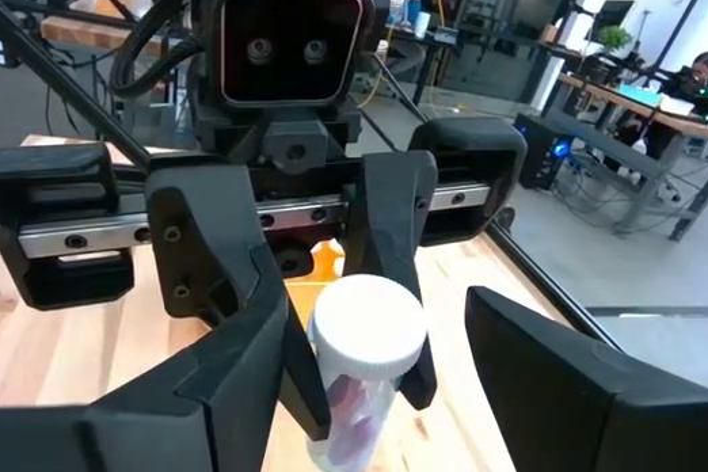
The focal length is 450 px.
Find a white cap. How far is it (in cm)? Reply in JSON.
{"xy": [368, 326], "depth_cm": 9.8}
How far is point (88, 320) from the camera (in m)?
0.403
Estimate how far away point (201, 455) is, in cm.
5.6
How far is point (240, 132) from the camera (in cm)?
15.2
